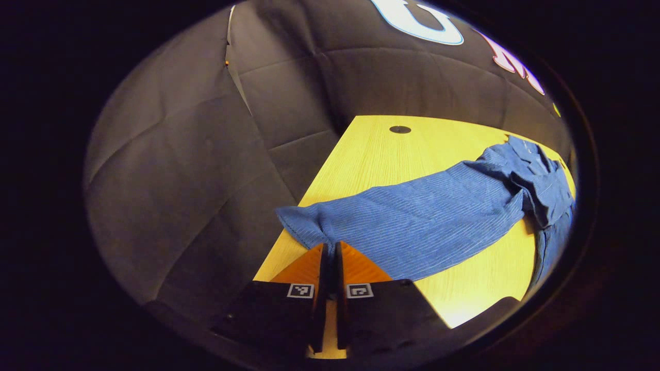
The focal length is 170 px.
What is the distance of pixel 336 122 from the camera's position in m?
0.604

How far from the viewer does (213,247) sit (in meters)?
0.375

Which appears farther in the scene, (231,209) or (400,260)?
(231,209)

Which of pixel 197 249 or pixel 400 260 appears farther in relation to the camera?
pixel 197 249

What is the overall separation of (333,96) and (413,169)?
0.464 meters

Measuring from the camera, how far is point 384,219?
0.160m

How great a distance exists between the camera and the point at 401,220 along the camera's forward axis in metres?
0.154

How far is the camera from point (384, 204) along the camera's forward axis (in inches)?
7.01

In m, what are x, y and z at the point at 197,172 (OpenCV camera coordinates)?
(-0.364, -0.051, 0.345)

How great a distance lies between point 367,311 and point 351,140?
36.3cm

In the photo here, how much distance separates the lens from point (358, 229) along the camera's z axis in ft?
0.513

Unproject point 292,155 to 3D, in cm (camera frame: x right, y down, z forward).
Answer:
(-14.9, -14.8, 63.0)

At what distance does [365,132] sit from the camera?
38.7 cm

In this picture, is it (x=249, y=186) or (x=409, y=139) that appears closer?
(x=409, y=139)

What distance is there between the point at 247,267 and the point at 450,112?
94.8 cm

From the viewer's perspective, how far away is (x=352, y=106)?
525 mm

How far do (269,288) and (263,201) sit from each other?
55.4cm

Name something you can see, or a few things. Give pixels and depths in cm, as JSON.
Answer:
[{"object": "desk", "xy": [381, 154], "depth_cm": 28.3}, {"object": "sleeve", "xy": [412, 221], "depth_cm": 15.1}]
